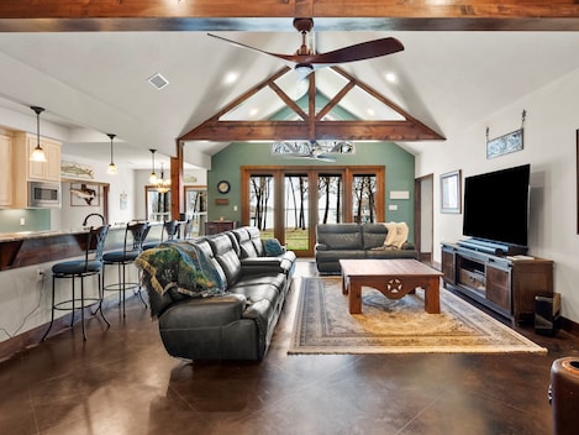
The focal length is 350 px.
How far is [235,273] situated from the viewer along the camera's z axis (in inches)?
165

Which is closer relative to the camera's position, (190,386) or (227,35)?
(190,386)

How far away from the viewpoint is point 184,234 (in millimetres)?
7195

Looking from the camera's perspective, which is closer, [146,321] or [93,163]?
[146,321]

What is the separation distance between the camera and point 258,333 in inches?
111

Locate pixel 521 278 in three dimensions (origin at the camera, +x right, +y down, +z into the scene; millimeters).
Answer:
(2451, 643, 3570)

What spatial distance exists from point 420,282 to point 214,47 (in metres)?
3.87

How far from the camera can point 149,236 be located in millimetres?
5911

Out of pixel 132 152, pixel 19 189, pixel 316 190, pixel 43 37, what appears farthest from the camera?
pixel 316 190

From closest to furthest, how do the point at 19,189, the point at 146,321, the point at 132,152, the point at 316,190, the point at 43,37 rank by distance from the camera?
the point at 43,37, the point at 146,321, the point at 19,189, the point at 132,152, the point at 316,190

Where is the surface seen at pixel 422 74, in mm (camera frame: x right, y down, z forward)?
(1942, -2069, 4953)

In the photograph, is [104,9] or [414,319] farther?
[414,319]

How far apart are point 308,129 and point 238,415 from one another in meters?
5.45

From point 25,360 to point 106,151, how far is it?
5.19m

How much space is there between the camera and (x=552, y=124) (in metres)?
3.60

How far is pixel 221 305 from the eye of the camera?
2.80 meters

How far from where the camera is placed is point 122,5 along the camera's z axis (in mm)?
2632

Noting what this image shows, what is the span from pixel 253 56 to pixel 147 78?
1557 mm

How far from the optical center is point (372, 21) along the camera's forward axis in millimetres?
2567

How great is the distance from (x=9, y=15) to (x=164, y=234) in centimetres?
399

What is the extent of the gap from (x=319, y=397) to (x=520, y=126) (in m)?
4.00

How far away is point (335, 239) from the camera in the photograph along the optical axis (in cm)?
693

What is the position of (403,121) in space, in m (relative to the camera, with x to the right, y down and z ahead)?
(2.23, -1.87, 6.72)
